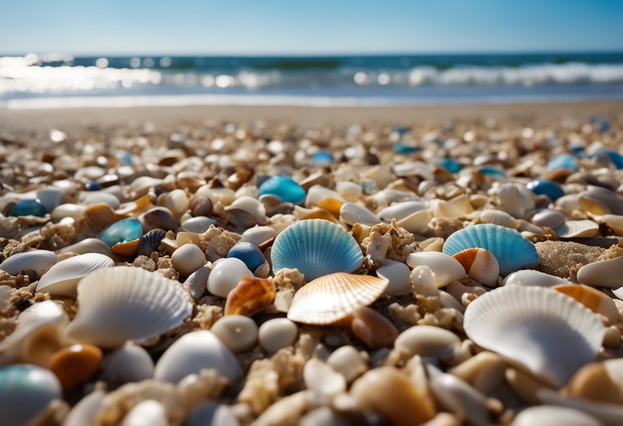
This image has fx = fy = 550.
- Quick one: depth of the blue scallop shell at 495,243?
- Close to 27.8 cm.
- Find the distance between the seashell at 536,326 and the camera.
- It's 20.6 cm away.
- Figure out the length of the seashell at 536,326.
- Around 5.2 cm, longest side.
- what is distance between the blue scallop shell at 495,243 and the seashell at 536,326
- ~7.7 cm
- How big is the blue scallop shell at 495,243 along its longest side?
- Looks like 4.6 cm.
